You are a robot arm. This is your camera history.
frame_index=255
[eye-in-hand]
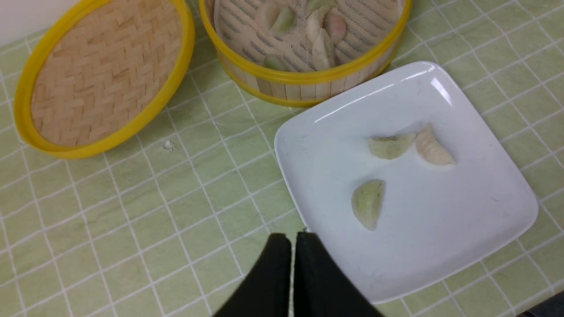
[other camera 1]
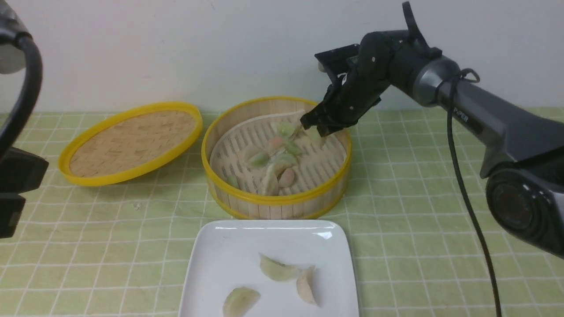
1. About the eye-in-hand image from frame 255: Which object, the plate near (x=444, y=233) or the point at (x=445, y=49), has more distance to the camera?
I'd go with the point at (x=445, y=49).
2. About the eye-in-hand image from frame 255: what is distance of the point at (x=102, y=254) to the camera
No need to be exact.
Estimated at 46 centimetres.
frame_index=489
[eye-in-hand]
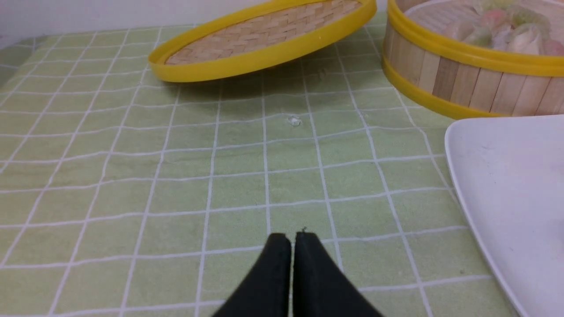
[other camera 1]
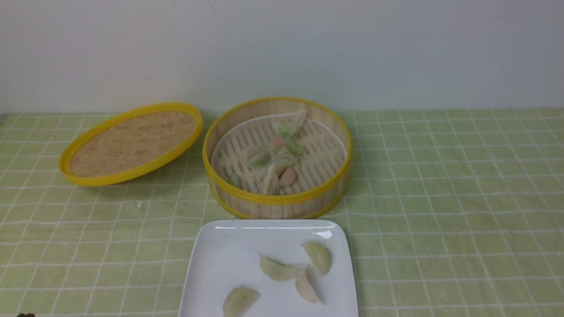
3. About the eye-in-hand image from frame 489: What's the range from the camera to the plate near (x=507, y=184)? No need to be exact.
That's 31 centimetres.
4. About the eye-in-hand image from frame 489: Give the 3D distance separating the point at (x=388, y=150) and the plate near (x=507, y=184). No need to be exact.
I get 10 centimetres.
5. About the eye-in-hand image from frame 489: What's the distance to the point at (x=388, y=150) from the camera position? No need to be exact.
It's 35 centimetres away.
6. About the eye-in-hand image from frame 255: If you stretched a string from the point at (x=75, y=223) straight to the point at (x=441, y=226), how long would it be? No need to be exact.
My estimate is 43 centimetres.
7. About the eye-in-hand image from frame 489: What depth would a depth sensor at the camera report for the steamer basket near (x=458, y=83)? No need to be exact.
36 centimetres from the camera.
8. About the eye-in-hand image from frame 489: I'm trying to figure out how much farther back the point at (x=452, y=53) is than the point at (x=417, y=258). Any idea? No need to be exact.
Close to 8 centimetres.
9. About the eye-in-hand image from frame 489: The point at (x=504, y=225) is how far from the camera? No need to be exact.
The point at (x=504, y=225) sits about 28 centimetres away.
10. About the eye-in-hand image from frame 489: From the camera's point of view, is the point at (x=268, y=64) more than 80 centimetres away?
Nope
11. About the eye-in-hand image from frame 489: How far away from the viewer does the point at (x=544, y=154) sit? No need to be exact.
Looks like 33 centimetres.
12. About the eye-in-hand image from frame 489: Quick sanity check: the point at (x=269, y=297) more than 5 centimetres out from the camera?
Yep
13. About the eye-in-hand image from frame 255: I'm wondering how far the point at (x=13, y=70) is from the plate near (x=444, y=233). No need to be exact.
About 61 centimetres apart.
